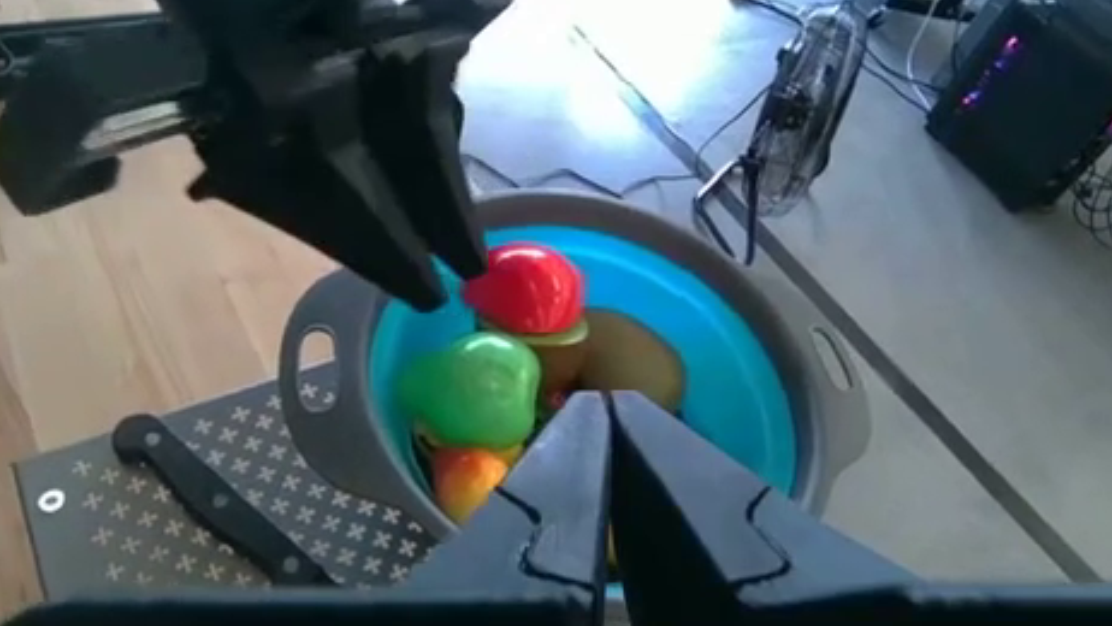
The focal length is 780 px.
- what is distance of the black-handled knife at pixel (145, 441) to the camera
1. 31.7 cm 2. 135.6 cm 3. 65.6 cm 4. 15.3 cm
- 1
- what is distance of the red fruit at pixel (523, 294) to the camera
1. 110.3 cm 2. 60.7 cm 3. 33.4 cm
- 3
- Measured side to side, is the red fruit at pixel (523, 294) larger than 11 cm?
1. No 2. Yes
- 1
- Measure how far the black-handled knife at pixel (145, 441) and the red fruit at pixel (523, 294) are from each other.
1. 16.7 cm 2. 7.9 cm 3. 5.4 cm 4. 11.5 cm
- 1
